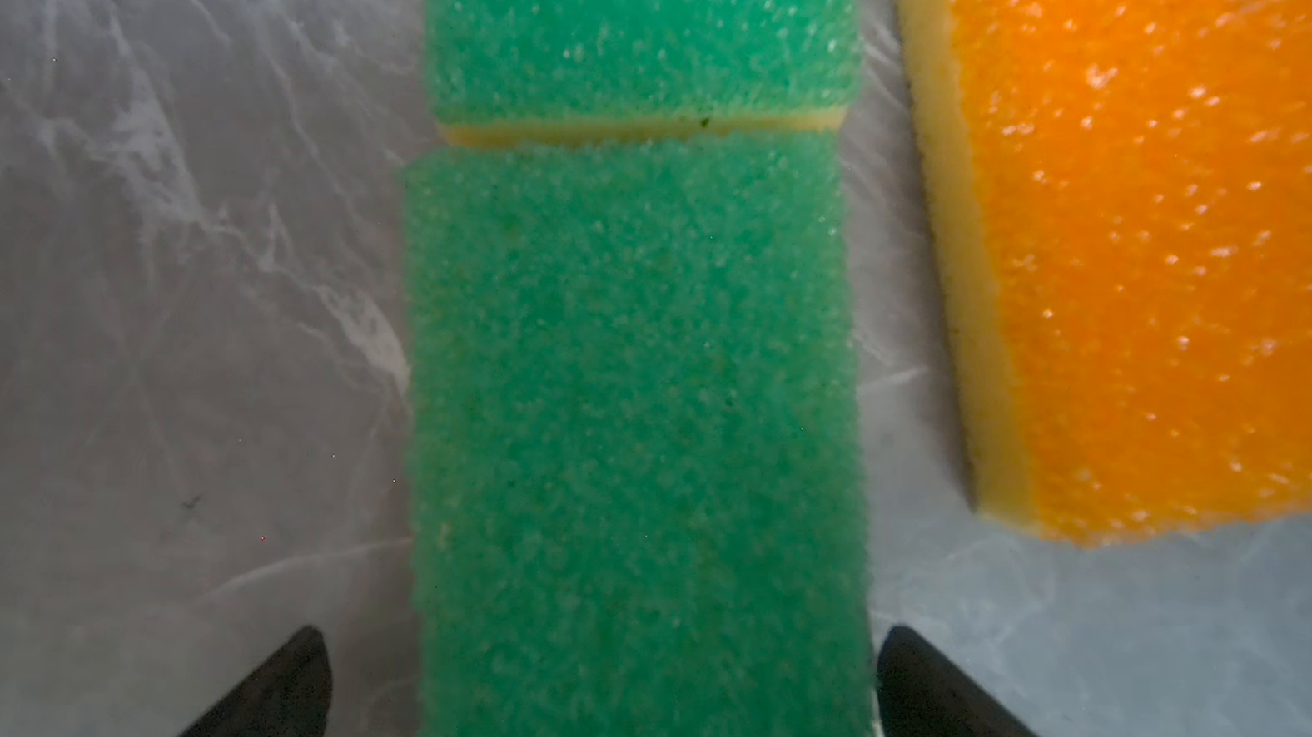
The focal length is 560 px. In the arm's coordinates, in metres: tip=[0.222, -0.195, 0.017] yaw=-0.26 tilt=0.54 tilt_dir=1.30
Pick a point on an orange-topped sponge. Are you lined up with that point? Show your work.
Orange-topped sponge: at (1161, 17)
Where the gripper would land: (601, 666)
Gap right in the image ≈ 0.084 m
Gap up in the image ≈ 0.096 m
Image right, in the arm's axes = (cos(yaw), sin(yaw)) = (cos(-0.26), sin(-0.26)) = (0.966, -0.257)
Image up, in the arm's axes = (-sin(yaw), cos(yaw)) = (0.257, 0.966)
Move = gap right * image right + gap up * image up = 0.084 * (0.966, -0.257) + 0.096 * (0.257, 0.966) = (0.106, 0.071) m
New position = tip + move = (0.222, -0.195) + (0.106, 0.071) = (0.328, -0.124) m
Length of the move = sqrt(0.106^2 + 0.071^2) = 0.128 m
Lined up (within 0.02 m)? 0.128 >= 0.02, so no
